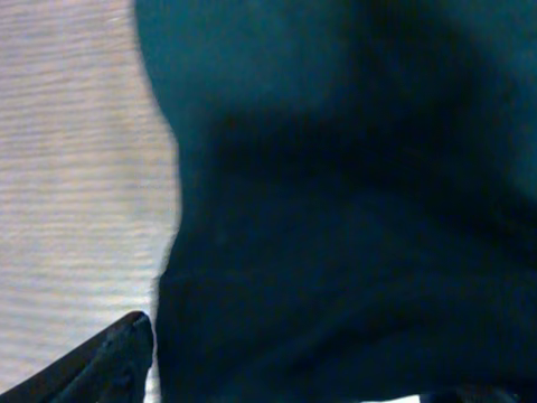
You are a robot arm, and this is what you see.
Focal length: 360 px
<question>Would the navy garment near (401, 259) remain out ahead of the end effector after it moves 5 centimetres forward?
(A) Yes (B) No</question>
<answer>B</answer>
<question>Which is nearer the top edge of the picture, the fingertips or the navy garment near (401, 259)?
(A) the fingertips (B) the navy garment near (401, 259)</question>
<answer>B</answer>
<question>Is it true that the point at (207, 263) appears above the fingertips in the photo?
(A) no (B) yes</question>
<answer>B</answer>
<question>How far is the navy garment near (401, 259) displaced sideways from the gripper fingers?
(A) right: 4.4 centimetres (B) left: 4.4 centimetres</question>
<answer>A</answer>
